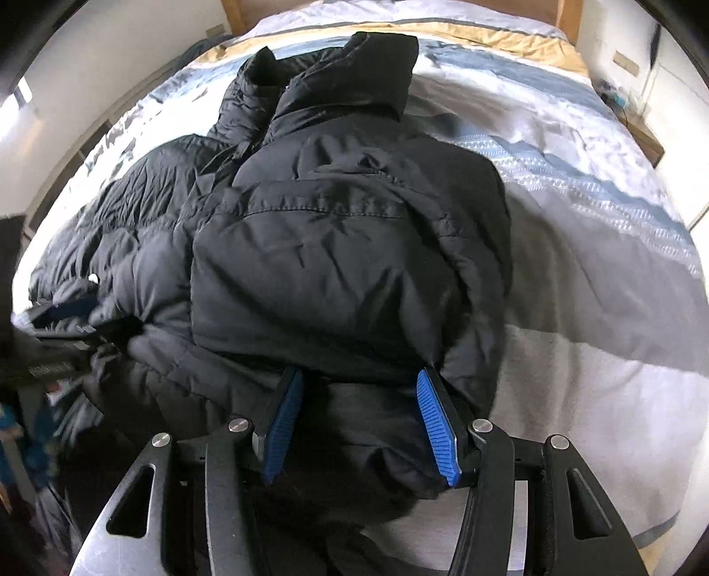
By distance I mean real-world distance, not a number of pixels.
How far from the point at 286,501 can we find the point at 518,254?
0.737ft

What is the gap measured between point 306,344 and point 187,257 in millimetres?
81

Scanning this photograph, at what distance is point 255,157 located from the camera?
0.222m

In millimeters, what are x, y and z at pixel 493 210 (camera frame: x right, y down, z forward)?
(73, -51, 133)

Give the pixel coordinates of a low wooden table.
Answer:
[647,133]

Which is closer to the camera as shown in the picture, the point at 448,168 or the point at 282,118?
the point at 448,168

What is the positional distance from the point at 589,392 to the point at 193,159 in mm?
446

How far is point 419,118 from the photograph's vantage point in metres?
0.283

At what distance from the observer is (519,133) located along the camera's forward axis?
269 millimetres

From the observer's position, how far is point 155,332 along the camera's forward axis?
12.8 cm

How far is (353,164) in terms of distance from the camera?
13.6 centimetres

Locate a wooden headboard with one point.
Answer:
(571, 17)

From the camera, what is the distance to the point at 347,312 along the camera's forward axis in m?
0.103

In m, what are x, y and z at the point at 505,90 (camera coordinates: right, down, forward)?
(0.268, -0.395, 0.341)

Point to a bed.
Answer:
(576, 248)

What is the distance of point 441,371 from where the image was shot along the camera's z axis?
0.338 feet

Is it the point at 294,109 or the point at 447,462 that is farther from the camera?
the point at 294,109

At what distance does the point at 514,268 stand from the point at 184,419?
0.236 meters

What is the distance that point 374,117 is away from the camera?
0.234 m

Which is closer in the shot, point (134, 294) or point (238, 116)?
point (134, 294)
